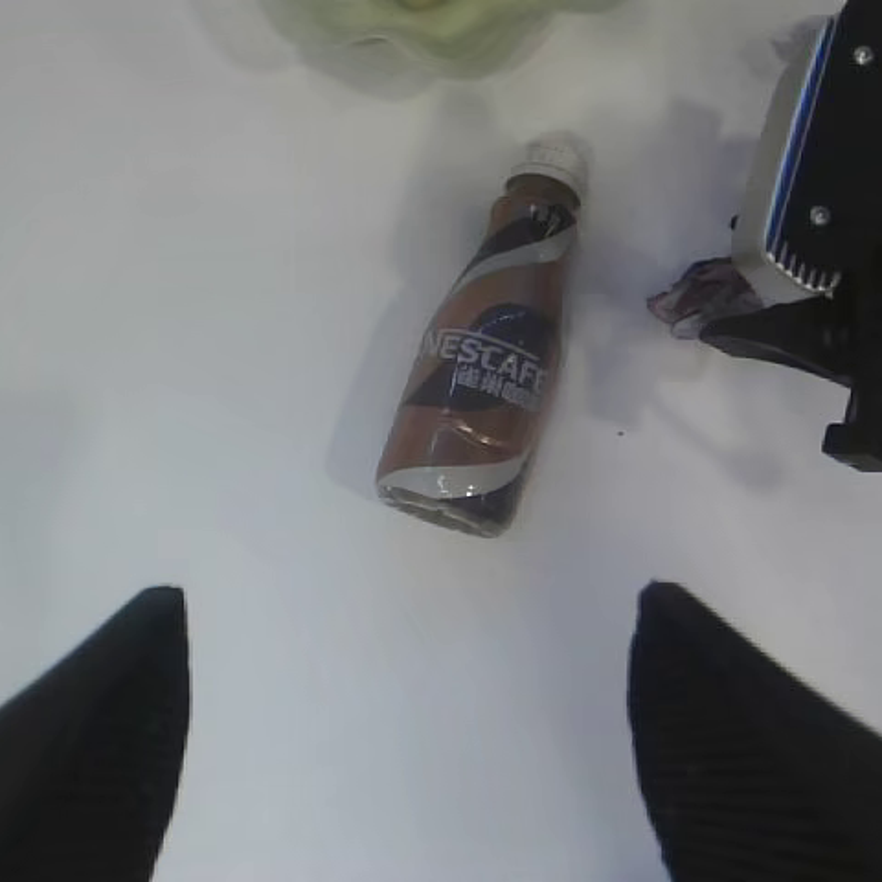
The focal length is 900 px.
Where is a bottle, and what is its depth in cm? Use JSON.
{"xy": [473, 412], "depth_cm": 34.2}
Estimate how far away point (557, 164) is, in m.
0.38
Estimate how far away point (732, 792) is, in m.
0.09
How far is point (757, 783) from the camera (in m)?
0.08
